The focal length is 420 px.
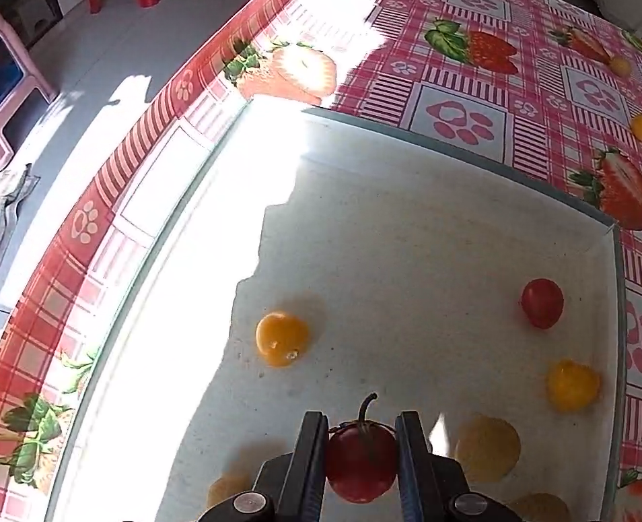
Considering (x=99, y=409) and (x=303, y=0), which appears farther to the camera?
(x=303, y=0)

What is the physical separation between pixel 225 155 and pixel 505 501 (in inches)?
8.08

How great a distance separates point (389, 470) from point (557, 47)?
17.17 inches

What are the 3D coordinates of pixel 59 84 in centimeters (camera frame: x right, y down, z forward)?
(-96.0, -67.2, 120.4)

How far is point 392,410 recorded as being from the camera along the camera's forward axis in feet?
0.530

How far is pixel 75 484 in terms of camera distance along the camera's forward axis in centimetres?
12.6

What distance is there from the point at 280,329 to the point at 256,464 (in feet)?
0.181

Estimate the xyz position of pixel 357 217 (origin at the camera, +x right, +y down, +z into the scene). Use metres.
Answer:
(0.018, -0.022, 0.210)

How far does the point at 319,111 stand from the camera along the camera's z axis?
0.203 metres

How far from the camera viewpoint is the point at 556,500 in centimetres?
12.7

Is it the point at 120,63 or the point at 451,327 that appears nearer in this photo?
the point at 451,327

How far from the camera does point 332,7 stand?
0.324m

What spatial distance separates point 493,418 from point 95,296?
181 millimetres

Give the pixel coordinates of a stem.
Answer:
[365, 406]

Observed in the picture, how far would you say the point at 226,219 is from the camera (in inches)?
8.08

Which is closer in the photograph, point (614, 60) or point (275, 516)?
point (275, 516)

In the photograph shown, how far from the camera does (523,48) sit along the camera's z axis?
33.0cm

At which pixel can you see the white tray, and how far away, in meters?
[426, 235], 0.207 meters

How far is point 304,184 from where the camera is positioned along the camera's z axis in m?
0.219
